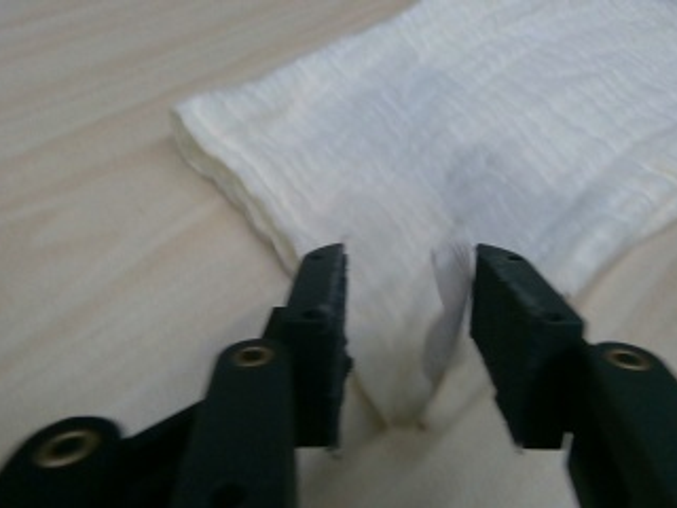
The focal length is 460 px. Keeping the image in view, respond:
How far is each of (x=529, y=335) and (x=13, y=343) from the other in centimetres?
14.3

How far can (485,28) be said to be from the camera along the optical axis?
21.6cm

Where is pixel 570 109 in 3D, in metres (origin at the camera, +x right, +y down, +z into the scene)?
(0.101, -0.064, 0.193)

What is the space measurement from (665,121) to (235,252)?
19.0 centimetres

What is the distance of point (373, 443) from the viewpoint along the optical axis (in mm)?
125

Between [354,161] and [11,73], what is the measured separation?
0.489 feet

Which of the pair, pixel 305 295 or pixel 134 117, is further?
pixel 134 117

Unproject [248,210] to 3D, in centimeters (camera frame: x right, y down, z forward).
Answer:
(-3.1, -1.5, 16.3)

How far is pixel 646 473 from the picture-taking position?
0.047 meters

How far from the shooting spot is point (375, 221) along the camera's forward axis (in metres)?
0.162

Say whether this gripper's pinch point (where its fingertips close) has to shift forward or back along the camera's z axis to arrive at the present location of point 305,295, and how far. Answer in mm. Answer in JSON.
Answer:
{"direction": "back", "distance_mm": 29}

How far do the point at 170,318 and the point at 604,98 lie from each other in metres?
0.200

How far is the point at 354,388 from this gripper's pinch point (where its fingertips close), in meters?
0.040

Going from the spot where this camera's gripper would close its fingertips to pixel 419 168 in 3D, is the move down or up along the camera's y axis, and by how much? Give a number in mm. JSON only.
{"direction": "up", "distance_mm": 40}

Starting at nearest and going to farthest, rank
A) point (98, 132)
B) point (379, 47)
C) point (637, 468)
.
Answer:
point (637, 468) < point (98, 132) < point (379, 47)

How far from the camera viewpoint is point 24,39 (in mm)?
211

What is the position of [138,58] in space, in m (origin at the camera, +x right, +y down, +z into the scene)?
(-0.087, -0.085, 0.206)

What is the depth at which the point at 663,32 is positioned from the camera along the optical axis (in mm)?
223

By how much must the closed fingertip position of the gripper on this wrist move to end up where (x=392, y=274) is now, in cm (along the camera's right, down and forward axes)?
(0.0, -0.1, 3.1)

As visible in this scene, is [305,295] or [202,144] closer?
[305,295]

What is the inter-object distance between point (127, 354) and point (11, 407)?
0.103ft

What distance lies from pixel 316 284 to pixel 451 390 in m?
0.068

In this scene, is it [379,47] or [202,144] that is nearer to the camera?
[202,144]

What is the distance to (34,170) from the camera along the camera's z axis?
17.3 cm

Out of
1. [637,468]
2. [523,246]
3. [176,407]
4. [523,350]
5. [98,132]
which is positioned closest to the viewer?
[637,468]

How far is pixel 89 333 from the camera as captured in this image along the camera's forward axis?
0.141m

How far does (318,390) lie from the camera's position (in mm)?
77
